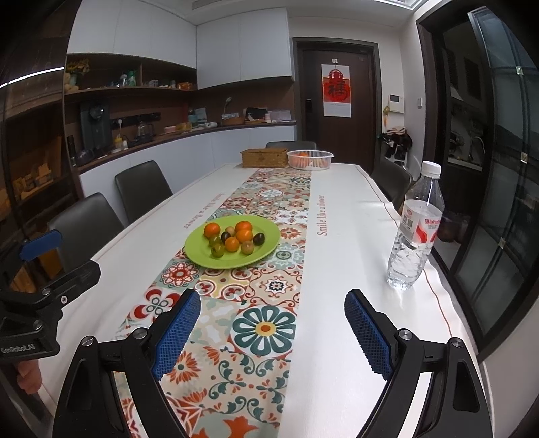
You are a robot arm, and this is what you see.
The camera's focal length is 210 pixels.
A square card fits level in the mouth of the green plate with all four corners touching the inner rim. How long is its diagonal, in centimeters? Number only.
20
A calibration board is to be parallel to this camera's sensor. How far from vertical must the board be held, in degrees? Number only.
27
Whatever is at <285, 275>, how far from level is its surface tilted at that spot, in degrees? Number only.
0
